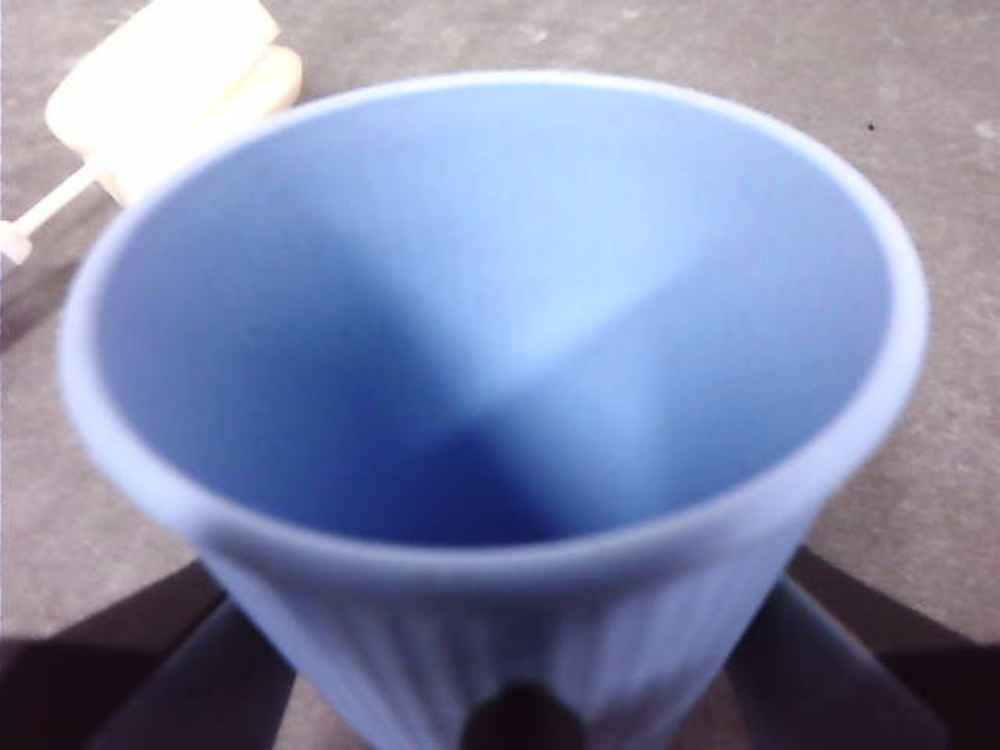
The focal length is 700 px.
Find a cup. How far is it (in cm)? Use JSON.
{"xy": [500, 313], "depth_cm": 11.3}
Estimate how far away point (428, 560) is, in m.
0.05
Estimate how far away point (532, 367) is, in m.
0.12
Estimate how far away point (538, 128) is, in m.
0.10
